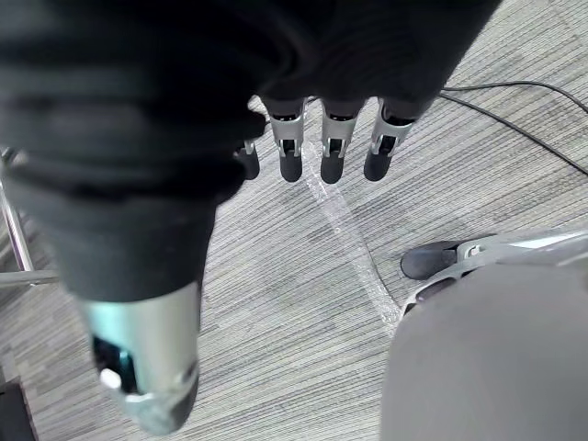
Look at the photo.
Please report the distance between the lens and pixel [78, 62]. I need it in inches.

About 1.6 in from the camera.

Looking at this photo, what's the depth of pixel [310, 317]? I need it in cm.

It's 62.7 cm away.

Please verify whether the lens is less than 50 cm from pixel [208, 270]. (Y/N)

N

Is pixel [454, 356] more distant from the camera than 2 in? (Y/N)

Y

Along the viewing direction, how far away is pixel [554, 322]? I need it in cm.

Somewhere near 9.3 cm.

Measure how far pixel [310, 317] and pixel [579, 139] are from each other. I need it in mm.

About 595 mm.

